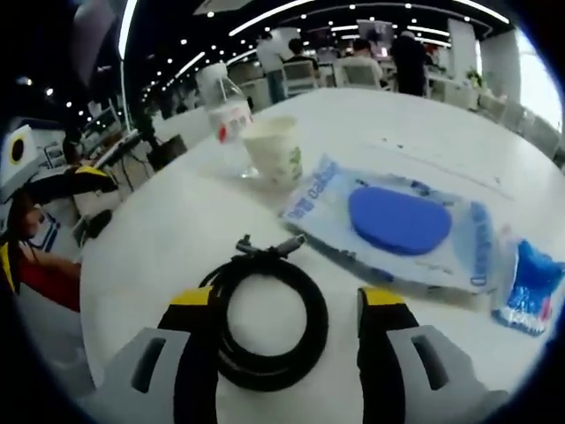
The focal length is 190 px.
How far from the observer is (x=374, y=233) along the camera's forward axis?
143 millimetres

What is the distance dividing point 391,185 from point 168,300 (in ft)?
0.893

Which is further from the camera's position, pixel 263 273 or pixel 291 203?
pixel 291 203

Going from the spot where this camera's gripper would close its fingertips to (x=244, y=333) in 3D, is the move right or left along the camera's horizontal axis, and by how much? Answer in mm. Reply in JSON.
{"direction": "left", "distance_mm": 43}

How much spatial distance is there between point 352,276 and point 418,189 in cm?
13.0

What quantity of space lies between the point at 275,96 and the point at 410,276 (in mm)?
3564

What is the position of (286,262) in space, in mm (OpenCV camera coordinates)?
(0, 43, 145)

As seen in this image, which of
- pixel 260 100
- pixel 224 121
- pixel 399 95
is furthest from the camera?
pixel 260 100

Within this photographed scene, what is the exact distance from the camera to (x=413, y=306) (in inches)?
3.98

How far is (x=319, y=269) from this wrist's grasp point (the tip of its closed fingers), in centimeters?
2.6

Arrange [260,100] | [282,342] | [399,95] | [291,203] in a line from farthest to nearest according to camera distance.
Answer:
[260,100] → [399,95] → [291,203] → [282,342]

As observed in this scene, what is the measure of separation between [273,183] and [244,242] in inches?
3.40

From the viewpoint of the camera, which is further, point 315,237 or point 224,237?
point 224,237

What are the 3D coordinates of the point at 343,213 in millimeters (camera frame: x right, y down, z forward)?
(56, 5, 179)

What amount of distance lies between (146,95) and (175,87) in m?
0.812

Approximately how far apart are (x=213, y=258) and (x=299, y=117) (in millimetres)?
431

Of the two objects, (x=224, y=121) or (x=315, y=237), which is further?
(x=224, y=121)

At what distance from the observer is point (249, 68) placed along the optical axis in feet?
12.522

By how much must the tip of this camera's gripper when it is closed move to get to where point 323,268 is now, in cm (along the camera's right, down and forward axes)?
(1.9, -0.6, 2.0)

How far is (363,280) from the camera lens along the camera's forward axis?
130 millimetres

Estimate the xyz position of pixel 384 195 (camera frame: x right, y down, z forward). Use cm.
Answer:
(10.0, -1.3, 17.3)

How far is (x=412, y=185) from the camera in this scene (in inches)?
7.17

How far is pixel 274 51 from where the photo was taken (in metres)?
2.396

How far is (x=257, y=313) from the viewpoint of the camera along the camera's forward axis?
129 mm

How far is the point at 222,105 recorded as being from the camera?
206mm

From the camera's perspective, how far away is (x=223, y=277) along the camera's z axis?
0.142 metres

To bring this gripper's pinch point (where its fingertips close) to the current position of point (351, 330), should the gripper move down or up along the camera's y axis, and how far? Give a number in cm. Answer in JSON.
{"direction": "down", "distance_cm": 3.0}
